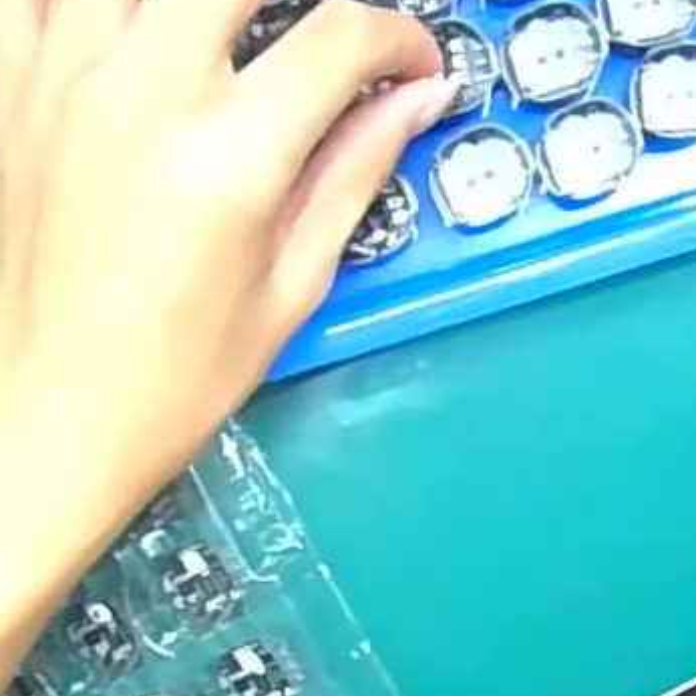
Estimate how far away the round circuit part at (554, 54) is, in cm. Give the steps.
Opposite edges: (553, 2), (553, 106)
Real size ≈ 2.9 cm
Size in pixels = 106 - 2 = 104 px
Focal length ≈ 1120 px
Distance from the camera = focal length × real size / size in pixels = 1120 × 2.9 / 104 = 31.2 cm
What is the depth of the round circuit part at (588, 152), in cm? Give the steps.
Opposite edges: (590, 99), (590, 203)
Real size ≈ 2.9 cm
Size in pixels = 203 - 99 = 104 px
Distance from the camera = focal length × real size / size in pixels = 1120 × 2.9 / 104 = 31.2 cm
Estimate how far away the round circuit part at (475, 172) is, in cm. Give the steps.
Opposite edges: (481, 125), (481, 231)
Real size ≈ 2.9 cm
Size in pixels = 231 - 125 = 106 px
Distance from the camera = focal length × real size / size in pixels = 1120 × 2.9 / 106 = 30.6 cm
